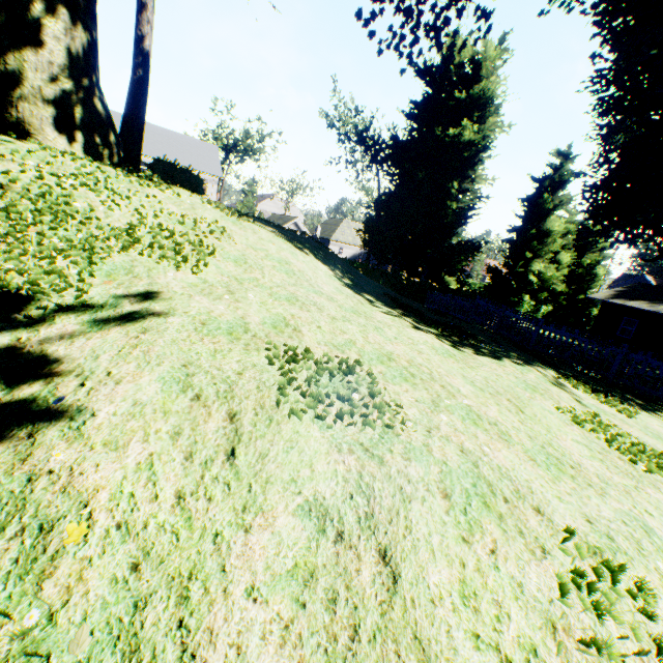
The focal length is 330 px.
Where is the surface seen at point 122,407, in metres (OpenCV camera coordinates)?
(-1.48, 0.54, 2.34)

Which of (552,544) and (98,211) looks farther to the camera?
(98,211)

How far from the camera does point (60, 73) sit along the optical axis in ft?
23.5

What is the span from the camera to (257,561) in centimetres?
189

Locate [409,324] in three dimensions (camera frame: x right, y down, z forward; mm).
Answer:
(1678, -144, 7113)

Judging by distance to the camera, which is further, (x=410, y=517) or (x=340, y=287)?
(x=340, y=287)

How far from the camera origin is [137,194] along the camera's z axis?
22.4 feet

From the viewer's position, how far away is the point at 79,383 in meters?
2.61

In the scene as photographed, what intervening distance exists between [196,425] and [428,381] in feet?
9.55

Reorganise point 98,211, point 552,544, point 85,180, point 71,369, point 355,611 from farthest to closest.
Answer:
point 85,180
point 98,211
point 71,369
point 552,544
point 355,611

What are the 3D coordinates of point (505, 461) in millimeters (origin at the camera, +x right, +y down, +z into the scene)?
(1658, 1242, 3168)

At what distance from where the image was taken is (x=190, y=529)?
201 centimetres

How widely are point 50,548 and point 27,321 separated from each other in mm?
2504

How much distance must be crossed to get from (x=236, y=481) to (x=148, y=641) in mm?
865

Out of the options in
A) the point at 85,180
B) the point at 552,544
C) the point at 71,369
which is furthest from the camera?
the point at 85,180

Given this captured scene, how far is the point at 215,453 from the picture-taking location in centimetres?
235

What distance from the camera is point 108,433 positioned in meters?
2.16

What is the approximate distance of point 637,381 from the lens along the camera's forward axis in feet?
31.8

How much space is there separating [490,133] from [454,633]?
127 feet

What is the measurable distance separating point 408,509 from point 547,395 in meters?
4.43

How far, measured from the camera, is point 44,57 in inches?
270

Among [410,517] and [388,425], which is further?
[388,425]

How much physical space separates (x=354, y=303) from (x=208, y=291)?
3566mm
